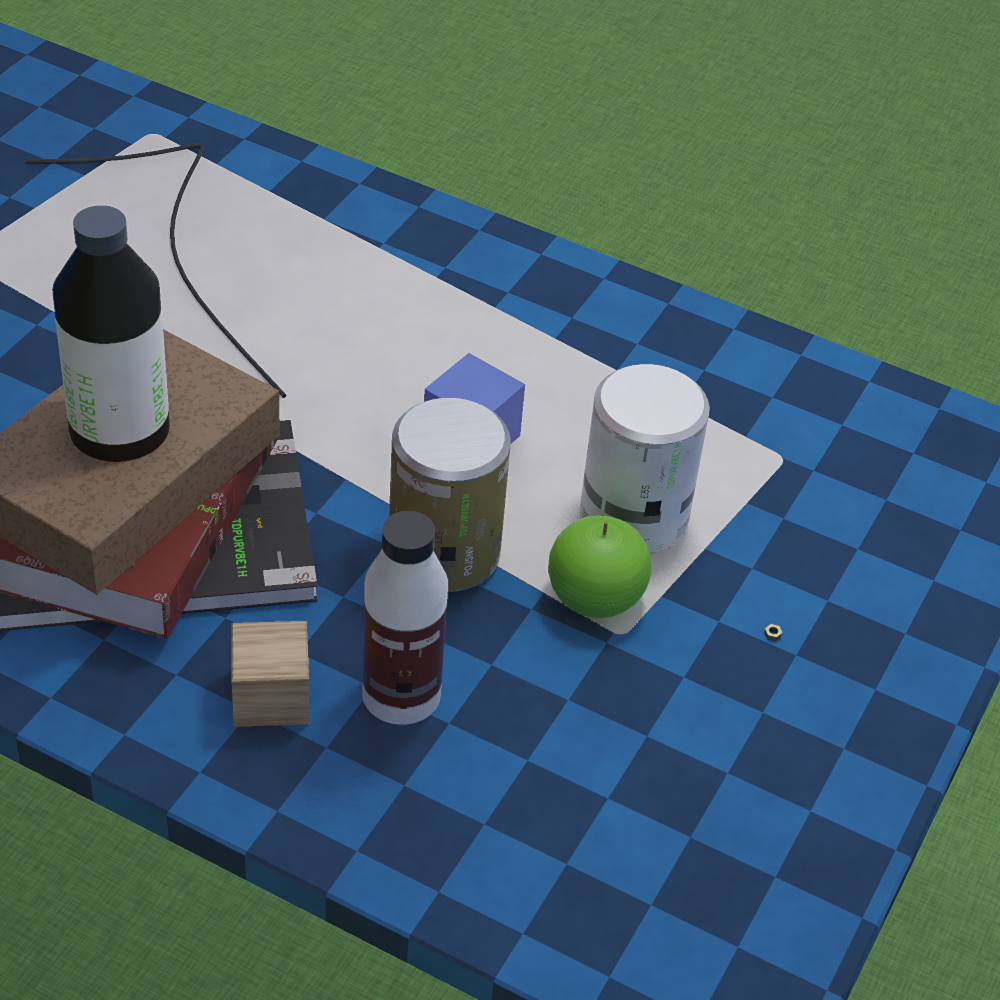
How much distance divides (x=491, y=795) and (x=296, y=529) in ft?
0.770

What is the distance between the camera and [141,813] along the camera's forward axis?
1.203 m

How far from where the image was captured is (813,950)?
1.151 m

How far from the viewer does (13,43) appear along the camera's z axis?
67.90 inches

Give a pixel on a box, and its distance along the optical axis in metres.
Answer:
[138, 496], 1.239 metres

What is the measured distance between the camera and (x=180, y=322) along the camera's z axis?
4.884 feet

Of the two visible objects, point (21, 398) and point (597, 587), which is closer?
point (597, 587)

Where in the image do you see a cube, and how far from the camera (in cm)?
[270,673], 120.7 cm

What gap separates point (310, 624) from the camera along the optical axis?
4.250ft

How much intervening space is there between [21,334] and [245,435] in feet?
0.850

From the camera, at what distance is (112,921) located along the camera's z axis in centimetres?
199.6

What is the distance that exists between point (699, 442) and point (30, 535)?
42.1 cm

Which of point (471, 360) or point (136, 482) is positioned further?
point (471, 360)

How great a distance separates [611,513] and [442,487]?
13.7cm

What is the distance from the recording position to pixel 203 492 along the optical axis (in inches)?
50.78

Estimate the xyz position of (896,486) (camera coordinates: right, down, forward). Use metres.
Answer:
(0.276, -0.009, 1.417)

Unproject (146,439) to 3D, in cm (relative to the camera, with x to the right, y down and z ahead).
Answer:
(-21.8, -3.7, 125.5)

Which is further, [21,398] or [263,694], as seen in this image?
[21,398]

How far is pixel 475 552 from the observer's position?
1.296m
